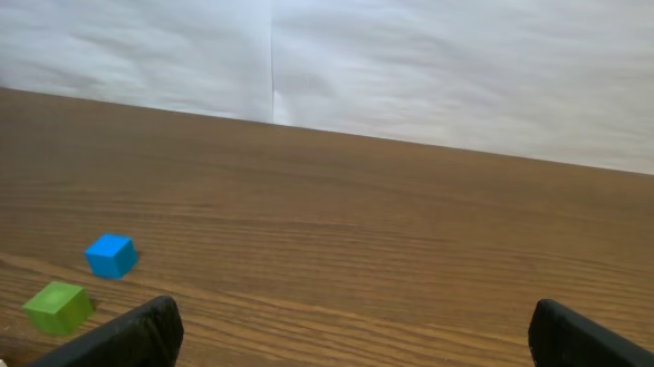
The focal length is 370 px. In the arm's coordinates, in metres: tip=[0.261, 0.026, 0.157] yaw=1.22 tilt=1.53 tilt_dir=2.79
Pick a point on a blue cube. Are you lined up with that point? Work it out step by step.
Blue cube: at (111, 254)
Going straight down, the gripper lands: below the picture
Gap right in the picture ≈ -0.202 m
Gap up in the picture ≈ 0.171 m
Picture right, in the arm's axes = (cos(yaw), sin(yaw)) = (cos(1.22), sin(1.22)) = (0.344, 0.939)
Picture up, in the arm's axes = (-sin(yaw), cos(yaw)) = (-0.939, 0.344)
Move = gap right × picture right + gap up × picture up = -0.202 × (0.344, 0.939) + 0.171 × (-0.939, 0.344) = (-0.230, -0.131) m
New position = tip + move = (0.261, 0.026) + (-0.230, -0.131) = (0.031, -0.105) m
Distance to move = √((-0.230)² + (-0.131)²) = 0.265 m
Lined up (within 0.02 m)? 0.265 ≥ 0.02, so no
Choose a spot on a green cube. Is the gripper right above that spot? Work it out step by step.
Green cube: at (58, 308)
Going straight down, the gripper lands: below the picture
Gap right in the picture ≈ -0.202 m
Gap up in the picture ≈ 0.108 m
Picture right, in the arm's axes = (cos(yaw), sin(yaw)) = (cos(1.22), sin(1.22)) = (0.344, 0.939)
Picture up, in the arm's axes = (-sin(yaw), cos(yaw)) = (-0.939, 0.344)
Move = gap right × picture right + gap up × picture up = -0.202 × (0.344, 0.939) + 0.108 × (-0.939, 0.344) = (-0.171, -0.153) m
New position = tip + move = (0.261, 0.026) + (-0.171, -0.153) = (0.090, -0.127) m
Distance to move = √((-0.171)² + (-0.153)²) = 0.229 m
Lined up (within 0.02 m)? 0.229 ≥ 0.02, so no
